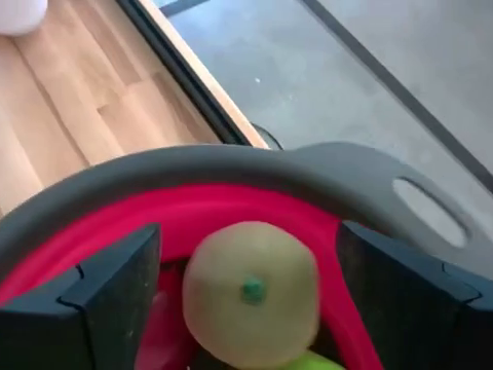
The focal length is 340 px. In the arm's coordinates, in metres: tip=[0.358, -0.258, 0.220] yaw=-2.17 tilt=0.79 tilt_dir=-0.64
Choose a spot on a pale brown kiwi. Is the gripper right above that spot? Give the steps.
Pale brown kiwi: at (251, 293)
Where the gripper would land: (257, 239)
Error right in the image ≈ -0.003 m
Error up in the image ≈ -0.017 m
Image right, in the arm's axes = (cos(yaw), sin(yaw)) = (cos(-2.17), sin(-2.17)) = (-0.564, -0.826)
Image up, in the arm's axes = (-sin(yaw), cos(yaw)) = (0.826, -0.564)
Move = error right × image right + error up × image up = -0.003 × (-0.564, -0.826) + (-0.017) × (0.826, -0.564) = (-0.012, 0.012) m
New position = tip + move = (0.358, -0.258) + (-0.012, 0.012) = (0.346, -0.246) m
Distance to move = √((-0.012)² + 0.012²) = 0.017 m
Lined up (within 0.02 m)? 0.017 < 0.02, so yes
